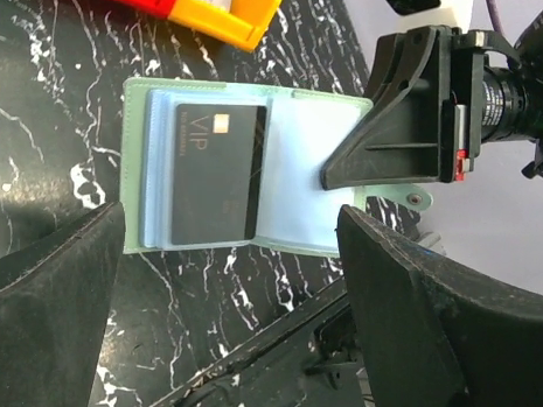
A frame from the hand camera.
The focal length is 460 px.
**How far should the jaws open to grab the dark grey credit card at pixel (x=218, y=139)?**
2.1in

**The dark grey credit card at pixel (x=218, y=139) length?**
3.2in

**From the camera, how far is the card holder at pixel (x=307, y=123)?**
11.0in

